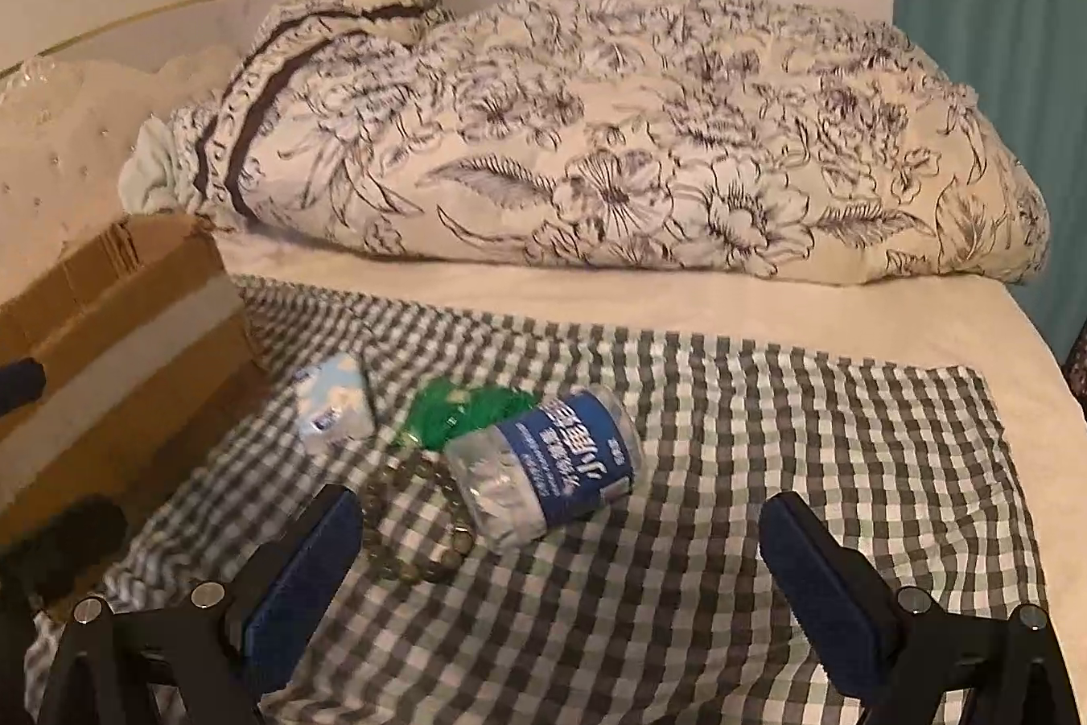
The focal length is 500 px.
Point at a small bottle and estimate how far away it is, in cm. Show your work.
Location: (543, 469)
Endpoints: (465, 501), (634, 431)
Apparent size = sqrt((634 - 465)^2 + (501 - 431)^2) = 183 px
True size: about 8.9 cm
Distance = focal length * true size / apparent size = 500 * 8.9 / 183 = 24.3 cm
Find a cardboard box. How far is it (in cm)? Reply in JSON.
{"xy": [136, 331], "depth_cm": 22.2}
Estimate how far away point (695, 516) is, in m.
0.25
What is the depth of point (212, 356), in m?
0.28
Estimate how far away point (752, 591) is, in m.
0.21
